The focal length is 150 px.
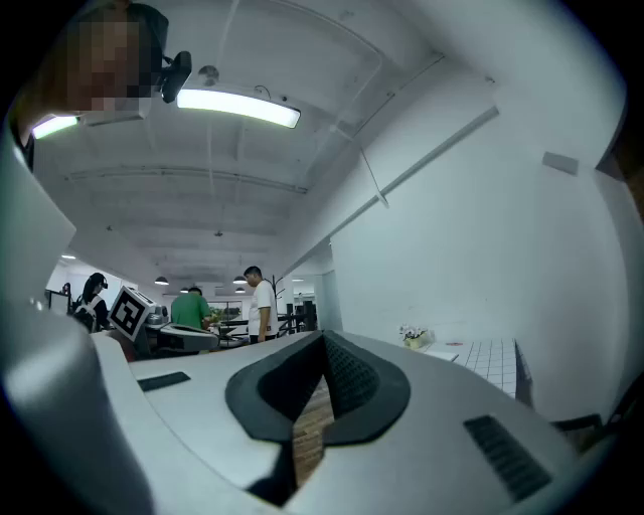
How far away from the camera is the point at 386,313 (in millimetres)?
1339

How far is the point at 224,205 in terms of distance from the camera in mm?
3007

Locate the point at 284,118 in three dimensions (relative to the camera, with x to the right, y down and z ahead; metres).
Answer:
(-0.399, -1.361, 1.161)

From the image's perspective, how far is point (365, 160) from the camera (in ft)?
5.161

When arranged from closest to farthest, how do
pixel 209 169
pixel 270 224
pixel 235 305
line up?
1. pixel 209 169
2. pixel 270 224
3. pixel 235 305

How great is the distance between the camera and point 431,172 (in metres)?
0.987

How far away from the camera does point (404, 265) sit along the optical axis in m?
1.228

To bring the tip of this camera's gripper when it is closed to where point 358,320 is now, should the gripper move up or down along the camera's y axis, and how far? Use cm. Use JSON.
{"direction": "down", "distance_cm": 70.2}

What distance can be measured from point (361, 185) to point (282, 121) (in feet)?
3.615

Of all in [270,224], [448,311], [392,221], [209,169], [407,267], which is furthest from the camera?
[270,224]

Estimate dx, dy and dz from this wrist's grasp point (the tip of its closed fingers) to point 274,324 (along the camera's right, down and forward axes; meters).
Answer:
(-0.597, 0.768, 1.565)

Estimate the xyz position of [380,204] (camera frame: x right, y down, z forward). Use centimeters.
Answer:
(58.0, -52.9, 146.7)

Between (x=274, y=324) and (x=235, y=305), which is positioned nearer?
(x=274, y=324)

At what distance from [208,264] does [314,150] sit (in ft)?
18.476

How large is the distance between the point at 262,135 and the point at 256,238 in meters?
3.314

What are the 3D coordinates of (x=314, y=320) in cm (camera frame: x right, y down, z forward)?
(-21.6, 135.8, 303.4)

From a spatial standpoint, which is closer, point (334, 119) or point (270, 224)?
point (334, 119)

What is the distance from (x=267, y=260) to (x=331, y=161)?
4309mm

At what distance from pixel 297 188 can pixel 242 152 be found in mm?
1226

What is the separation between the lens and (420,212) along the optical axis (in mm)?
1099

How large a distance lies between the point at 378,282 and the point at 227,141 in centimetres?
281.5

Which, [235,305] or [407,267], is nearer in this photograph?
[407,267]

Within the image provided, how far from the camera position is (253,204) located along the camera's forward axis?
3216mm

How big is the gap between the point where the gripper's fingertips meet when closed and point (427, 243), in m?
1.251

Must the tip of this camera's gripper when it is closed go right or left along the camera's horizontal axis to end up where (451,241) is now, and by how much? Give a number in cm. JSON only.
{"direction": "right", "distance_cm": 90.2}

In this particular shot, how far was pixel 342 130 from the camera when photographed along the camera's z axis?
1.687m

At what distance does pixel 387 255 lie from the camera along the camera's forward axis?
1.381 meters
